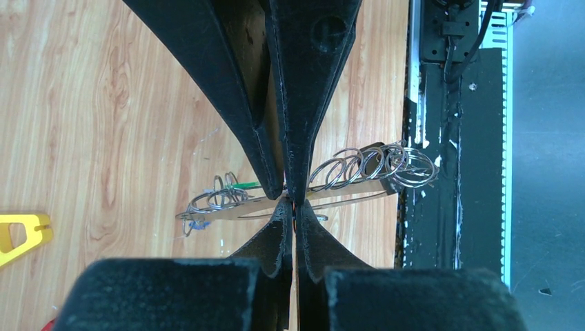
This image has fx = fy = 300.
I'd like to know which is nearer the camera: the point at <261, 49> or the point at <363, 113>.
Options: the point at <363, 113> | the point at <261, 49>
the point at <261, 49>
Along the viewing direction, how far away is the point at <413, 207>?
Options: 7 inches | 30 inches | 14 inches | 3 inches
14 inches
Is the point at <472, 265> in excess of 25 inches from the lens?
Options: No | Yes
No
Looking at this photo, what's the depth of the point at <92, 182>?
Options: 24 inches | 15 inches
15 inches
